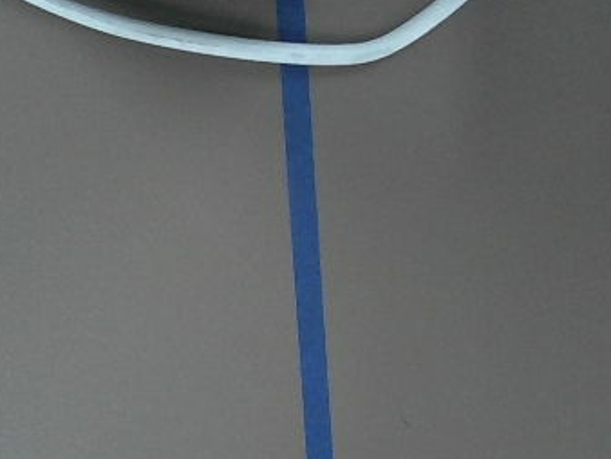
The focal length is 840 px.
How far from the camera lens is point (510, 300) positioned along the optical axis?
0.315 meters

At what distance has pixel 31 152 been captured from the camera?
29.6 centimetres

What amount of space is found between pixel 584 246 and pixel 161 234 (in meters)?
0.155

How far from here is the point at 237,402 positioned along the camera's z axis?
12.38 inches

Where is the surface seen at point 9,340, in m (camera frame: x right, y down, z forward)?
(-0.109, 0.041, 0.305)

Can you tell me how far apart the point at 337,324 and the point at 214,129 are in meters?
0.085

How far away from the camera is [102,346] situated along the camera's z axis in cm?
30.8

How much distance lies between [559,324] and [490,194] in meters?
0.056

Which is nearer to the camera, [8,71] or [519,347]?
[8,71]

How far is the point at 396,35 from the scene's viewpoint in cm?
29.4

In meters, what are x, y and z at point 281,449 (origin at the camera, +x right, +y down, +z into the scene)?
(-0.009, 0.083, 0.318)

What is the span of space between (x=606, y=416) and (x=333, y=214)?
129 mm

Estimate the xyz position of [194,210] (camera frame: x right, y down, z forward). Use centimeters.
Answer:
(-4.0, -0.7, 30.3)

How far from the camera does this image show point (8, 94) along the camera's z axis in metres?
0.292

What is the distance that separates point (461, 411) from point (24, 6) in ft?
0.712

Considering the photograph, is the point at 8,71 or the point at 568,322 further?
the point at 568,322

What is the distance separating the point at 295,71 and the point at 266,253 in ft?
0.219

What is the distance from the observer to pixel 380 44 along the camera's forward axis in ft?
0.963

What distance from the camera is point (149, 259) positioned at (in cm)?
30.4

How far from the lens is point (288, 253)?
307 millimetres
